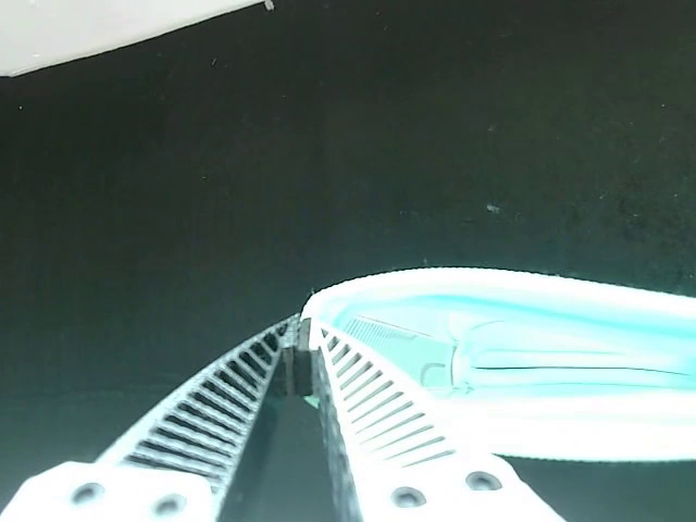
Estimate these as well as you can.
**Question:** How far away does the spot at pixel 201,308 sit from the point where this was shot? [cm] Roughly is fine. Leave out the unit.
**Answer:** 39

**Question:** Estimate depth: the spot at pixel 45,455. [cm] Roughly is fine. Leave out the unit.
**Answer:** 40

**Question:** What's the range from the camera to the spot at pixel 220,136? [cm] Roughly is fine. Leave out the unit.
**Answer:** 42

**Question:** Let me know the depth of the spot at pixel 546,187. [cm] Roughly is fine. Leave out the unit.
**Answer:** 33

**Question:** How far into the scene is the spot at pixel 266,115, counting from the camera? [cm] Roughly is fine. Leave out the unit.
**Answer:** 42

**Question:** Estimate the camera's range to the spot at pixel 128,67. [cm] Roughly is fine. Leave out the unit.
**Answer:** 47

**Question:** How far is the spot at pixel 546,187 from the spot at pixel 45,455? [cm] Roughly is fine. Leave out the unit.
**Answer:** 44

